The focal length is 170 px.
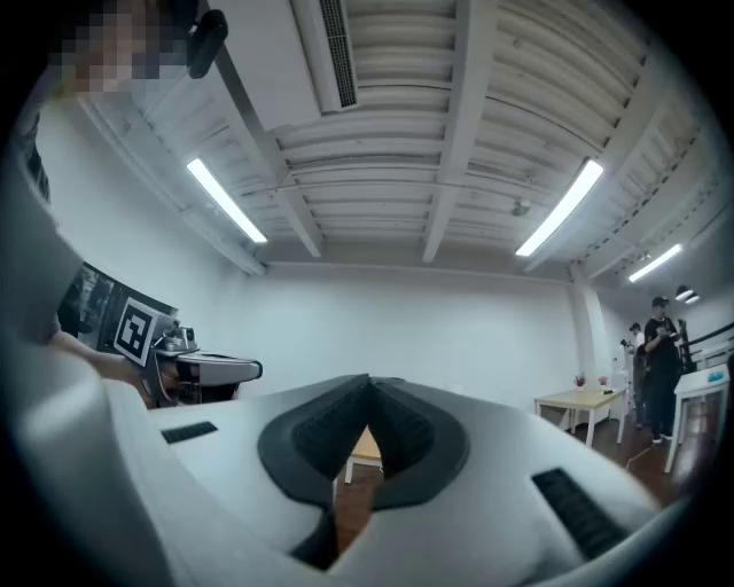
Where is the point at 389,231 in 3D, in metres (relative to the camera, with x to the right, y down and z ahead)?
(0.317, -0.768, 2.345)

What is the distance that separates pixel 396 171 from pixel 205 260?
10.323ft

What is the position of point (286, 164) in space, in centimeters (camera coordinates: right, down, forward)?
(-83.9, -126.9, 149.9)

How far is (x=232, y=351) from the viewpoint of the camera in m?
2.360

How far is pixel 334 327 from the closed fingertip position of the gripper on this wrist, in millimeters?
2324

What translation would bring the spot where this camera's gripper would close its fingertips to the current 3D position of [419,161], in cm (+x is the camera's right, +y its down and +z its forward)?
(49.4, -121.0, 126.1)

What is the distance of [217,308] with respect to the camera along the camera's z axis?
2502 mm

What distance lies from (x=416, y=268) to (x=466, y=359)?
4.562 ft

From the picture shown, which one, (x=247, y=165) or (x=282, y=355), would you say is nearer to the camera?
(x=247, y=165)

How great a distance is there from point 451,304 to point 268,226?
3018 mm

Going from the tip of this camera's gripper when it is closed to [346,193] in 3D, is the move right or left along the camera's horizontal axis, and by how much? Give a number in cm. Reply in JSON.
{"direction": "left", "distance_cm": 21.8}

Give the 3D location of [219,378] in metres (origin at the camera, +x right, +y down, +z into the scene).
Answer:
(-0.176, 0.111, 0.156)

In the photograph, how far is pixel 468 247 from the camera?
2339mm

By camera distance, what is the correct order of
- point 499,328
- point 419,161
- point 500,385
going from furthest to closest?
1. point 499,328
2. point 500,385
3. point 419,161

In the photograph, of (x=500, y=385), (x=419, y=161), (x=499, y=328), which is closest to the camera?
(x=419, y=161)

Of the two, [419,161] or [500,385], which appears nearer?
[419,161]

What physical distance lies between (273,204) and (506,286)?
11.693 ft

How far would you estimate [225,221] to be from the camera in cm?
237.8

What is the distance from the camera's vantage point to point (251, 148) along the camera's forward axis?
1072 millimetres

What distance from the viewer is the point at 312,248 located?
244.2 cm

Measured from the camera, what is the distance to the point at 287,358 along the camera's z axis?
223.7cm

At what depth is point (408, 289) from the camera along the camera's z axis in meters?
2.397

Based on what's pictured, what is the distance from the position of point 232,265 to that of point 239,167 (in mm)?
1887

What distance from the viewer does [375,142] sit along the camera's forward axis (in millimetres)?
1274

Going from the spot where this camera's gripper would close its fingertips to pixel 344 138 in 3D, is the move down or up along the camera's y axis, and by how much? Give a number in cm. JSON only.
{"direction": "up", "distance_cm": 136.4}

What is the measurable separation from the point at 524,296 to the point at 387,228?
2.334 meters

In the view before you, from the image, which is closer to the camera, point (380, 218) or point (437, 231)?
point (437, 231)
